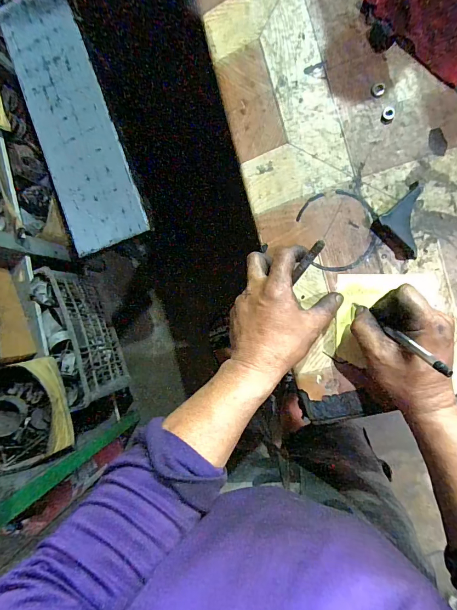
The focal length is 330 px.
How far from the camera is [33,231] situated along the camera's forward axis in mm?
1021

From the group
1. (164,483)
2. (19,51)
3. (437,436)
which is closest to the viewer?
(164,483)

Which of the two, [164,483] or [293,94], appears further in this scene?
[293,94]

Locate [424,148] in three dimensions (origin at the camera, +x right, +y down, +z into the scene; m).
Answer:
(0.217, -0.173, 0.365)

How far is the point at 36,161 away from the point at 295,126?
0.973 metres

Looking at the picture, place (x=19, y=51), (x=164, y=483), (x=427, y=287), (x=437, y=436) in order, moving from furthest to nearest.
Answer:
(x=19, y=51)
(x=427, y=287)
(x=437, y=436)
(x=164, y=483)

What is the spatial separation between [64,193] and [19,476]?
674 millimetres

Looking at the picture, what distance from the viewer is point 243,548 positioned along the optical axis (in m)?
0.253

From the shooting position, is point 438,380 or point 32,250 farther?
point 32,250

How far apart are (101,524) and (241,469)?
0.881 feet

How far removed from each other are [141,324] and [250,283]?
1.036 m

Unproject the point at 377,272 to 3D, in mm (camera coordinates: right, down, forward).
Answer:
(169, -36, 373)

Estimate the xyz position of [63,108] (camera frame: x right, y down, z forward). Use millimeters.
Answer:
(-425, -506, 849)

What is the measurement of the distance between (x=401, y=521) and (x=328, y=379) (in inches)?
10.53

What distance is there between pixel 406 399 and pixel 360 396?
7.2 centimetres

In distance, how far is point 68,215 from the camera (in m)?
0.837

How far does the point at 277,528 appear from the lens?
0.277m

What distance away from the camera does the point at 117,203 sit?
0.824m

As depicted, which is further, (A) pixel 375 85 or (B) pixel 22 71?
(B) pixel 22 71

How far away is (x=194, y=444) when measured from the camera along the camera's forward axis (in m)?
0.290

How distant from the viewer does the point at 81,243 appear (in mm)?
839

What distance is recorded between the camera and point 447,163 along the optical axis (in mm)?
361

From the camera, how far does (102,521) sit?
0.824ft
